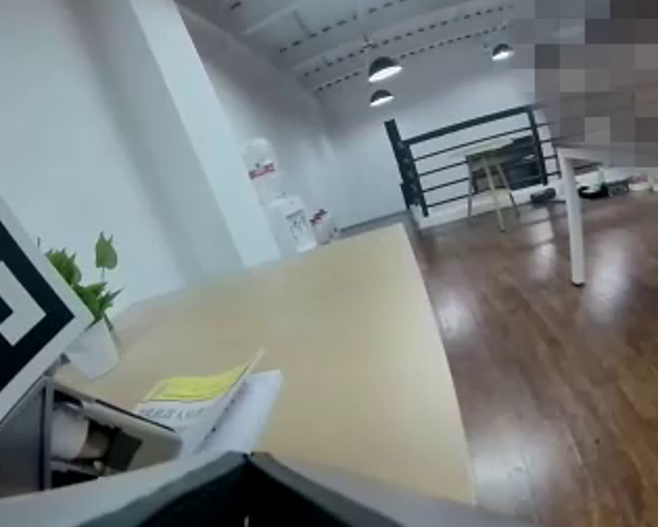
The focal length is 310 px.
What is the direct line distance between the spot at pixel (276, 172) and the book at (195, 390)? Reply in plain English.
The vector from the spot at pixel (276, 172) to the book at (195, 390) has a length of 2.06 m.

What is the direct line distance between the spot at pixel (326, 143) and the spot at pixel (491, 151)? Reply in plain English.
The vector from the spot at pixel (326, 143) to the spot at pixel (491, 151) has a length of 3.31 m.

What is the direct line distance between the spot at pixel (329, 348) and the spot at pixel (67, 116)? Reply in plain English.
The vector from the spot at pixel (329, 348) to the spot at pixel (67, 116) has a length of 1.40 m.

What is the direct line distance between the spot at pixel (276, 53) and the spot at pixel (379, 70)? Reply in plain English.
The vector from the spot at pixel (276, 53) to the spot at pixel (379, 70) has a length of 1.61 m.

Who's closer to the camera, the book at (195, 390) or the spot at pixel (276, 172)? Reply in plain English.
Between the book at (195, 390) and the spot at pixel (276, 172), the one that comes first in depth is the book at (195, 390).

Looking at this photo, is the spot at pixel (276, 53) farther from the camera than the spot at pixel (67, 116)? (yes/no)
yes

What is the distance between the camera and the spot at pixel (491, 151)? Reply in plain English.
The spot at pixel (491, 151) is at a depth of 2.85 m.

